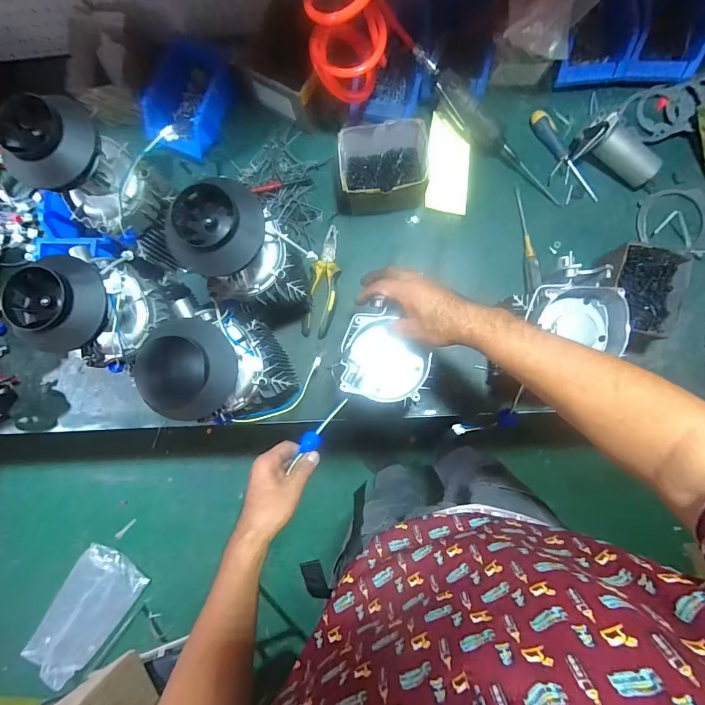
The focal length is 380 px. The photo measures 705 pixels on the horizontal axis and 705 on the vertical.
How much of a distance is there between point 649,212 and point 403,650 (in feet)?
2.56

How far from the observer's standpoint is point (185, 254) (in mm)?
400

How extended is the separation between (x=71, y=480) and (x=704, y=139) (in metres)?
2.00

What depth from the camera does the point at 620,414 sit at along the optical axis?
0.32 m

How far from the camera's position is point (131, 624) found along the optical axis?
138.2 centimetres

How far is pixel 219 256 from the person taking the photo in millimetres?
413

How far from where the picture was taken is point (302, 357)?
2.306ft

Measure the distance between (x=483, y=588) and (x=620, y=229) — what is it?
2.217 ft

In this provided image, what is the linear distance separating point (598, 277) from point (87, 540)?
1.89 meters

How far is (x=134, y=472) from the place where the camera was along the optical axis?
1.42 m

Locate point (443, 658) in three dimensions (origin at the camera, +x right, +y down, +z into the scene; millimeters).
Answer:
(53, 177, 222)

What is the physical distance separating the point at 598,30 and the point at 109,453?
1764mm

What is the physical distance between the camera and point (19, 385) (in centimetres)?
75.4

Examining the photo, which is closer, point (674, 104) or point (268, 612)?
point (674, 104)

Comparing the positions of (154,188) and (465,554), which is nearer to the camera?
(465,554)

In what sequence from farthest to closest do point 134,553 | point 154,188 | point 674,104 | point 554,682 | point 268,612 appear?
point 134,553 → point 268,612 → point 674,104 → point 154,188 → point 554,682

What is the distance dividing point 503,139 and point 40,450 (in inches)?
67.29

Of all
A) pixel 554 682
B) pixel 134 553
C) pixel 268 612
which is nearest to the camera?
pixel 554 682

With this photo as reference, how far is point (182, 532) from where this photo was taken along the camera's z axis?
1.47 m

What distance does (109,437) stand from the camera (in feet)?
4.55

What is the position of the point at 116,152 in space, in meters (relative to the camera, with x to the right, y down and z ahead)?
(-0.321, -0.272, 0.522)

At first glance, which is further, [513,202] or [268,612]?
[268,612]

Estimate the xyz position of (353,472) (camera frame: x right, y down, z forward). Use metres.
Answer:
(0.003, 0.455, 1.452)
